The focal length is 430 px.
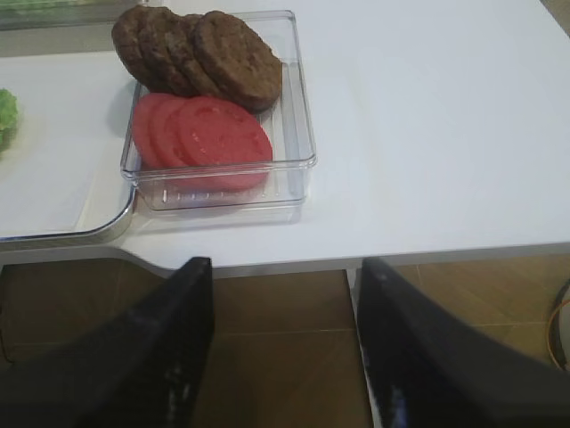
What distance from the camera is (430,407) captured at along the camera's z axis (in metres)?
0.07

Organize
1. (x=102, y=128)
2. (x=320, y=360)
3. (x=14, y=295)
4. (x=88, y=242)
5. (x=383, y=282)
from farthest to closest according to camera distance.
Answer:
(x=14, y=295) → (x=320, y=360) → (x=102, y=128) → (x=88, y=242) → (x=383, y=282)

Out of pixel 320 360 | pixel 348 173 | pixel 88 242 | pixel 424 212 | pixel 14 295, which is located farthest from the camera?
pixel 14 295

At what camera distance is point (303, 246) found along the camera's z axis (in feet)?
1.02

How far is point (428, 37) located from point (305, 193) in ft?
0.81

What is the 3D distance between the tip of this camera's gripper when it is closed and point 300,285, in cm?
113.0

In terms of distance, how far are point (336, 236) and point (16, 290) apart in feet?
4.02

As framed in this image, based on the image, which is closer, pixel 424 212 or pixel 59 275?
pixel 424 212

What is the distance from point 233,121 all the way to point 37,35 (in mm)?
246

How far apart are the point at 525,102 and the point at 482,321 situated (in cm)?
92.7

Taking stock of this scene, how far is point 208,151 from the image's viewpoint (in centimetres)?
31.7

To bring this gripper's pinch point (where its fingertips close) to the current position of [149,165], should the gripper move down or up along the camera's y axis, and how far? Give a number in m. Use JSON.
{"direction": "up", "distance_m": 0.050}

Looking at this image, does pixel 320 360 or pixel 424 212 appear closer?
pixel 424 212

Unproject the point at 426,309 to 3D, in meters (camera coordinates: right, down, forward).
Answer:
(0.028, 0.022, 0.088)

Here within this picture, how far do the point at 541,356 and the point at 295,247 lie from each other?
108.9 cm

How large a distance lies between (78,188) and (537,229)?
1.138 ft

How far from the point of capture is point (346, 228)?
1.055ft

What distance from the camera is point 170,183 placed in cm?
30.6

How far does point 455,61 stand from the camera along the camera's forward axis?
44.1 cm

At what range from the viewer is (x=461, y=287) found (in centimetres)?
123.6

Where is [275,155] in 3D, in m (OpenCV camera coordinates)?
(-0.010, -0.038, 0.364)

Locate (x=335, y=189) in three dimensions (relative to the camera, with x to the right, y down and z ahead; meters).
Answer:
(0.038, -0.009, 0.343)

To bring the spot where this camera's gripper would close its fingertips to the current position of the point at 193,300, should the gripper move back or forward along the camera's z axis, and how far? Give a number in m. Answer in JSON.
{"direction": "back", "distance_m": 0.024}

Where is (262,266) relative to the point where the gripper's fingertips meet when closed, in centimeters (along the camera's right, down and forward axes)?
(-1.7, 2.1, 18.4)

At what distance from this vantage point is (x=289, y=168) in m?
0.30

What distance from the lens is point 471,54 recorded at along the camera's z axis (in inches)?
17.60
